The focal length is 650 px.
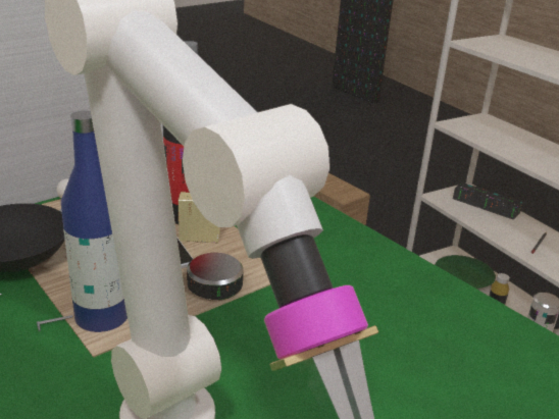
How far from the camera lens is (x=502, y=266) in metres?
2.488

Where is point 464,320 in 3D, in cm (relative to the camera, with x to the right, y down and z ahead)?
(26.5, 16.0, 96.0)

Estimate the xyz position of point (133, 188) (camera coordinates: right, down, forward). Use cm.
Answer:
(-13.5, -2.0, 59.4)

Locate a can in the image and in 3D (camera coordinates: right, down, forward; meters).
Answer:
(214, 276), at (-0.095, 0.099, 0.950)

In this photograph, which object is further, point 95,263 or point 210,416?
point 95,263

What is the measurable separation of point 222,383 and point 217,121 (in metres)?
0.419

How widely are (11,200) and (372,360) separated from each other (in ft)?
3.243

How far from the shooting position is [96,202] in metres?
0.790

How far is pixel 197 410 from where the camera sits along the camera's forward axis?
0.726m

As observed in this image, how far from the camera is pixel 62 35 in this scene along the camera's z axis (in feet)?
1.818

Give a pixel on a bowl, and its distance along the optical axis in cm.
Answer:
[9, 237], 105.9 cm

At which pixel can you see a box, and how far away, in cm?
(194, 222), 107.7 cm

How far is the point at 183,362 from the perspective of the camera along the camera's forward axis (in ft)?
2.181

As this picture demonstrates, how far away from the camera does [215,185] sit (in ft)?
1.650

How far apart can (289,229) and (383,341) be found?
0.471 m

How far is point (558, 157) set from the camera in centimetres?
166.5

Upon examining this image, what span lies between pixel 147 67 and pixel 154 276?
20.8 cm

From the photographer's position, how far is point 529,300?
1.903 meters
